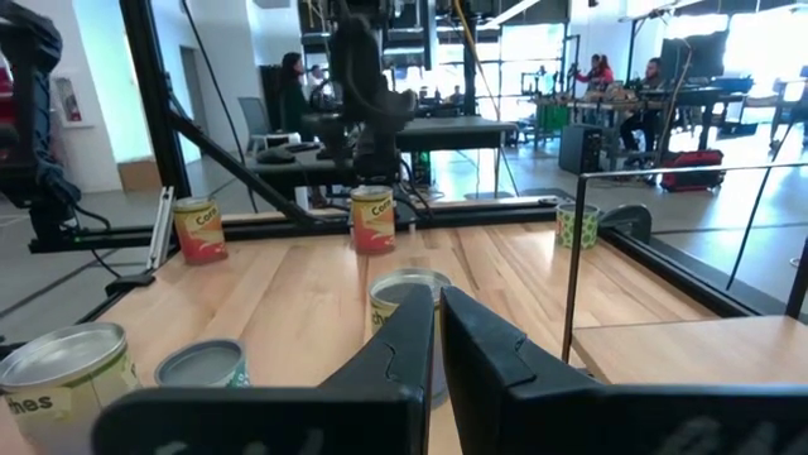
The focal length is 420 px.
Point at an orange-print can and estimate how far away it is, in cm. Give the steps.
Position in the image: (371, 197)
Edge pixels: (352, 221), (393, 218)
Apparent span = √((393 − 352)² + (221 − 218)²) = 41 px
Real span ≈ 6.5 cm
Depth = focal length × real span / apparent span = 420 × 6.5 / 41 = 66.6 cm
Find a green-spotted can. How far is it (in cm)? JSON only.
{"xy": [208, 364], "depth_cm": 28.8}
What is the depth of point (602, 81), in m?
4.456
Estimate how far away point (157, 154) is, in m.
0.696
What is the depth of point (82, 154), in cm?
442.2
